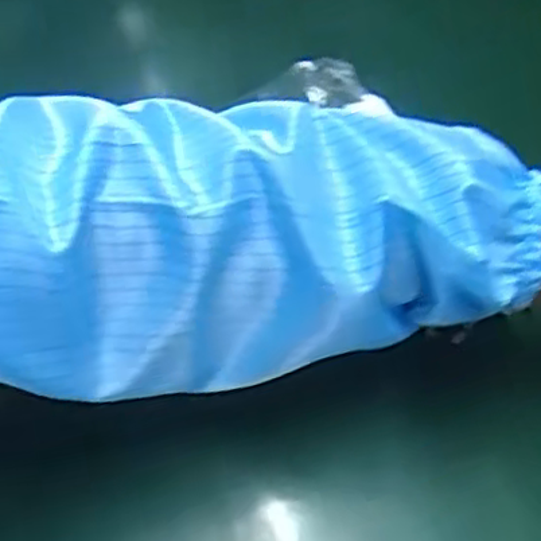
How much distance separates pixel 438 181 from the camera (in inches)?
11.72

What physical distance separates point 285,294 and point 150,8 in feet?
1.44

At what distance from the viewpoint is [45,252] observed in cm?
25.4

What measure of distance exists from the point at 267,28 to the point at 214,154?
390mm

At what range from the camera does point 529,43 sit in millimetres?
579

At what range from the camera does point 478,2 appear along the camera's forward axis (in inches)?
23.33

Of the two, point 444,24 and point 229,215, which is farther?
point 444,24

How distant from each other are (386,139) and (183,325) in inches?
4.16

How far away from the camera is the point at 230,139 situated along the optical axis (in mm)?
287

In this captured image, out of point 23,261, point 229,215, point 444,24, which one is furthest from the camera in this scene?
point 444,24

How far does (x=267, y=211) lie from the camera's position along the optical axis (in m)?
0.28

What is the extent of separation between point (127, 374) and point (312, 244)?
3.11 inches

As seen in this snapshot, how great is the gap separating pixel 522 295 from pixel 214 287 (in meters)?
0.12

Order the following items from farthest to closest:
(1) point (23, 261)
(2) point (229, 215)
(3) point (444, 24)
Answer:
(3) point (444, 24)
(2) point (229, 215)
(1) point (23, 261)

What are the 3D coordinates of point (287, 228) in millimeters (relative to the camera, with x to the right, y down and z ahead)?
(6, -14, 284)

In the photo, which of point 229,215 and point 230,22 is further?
point 230,22

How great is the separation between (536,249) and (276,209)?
0.10m

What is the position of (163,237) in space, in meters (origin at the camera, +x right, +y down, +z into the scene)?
(-0.035, -0.011, 0.278)

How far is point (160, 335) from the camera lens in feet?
0.94

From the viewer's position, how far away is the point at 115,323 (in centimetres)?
28.5

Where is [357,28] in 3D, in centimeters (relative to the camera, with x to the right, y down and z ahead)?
(6.6, -18.1, 62.6)

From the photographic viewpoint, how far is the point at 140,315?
286 millimetres
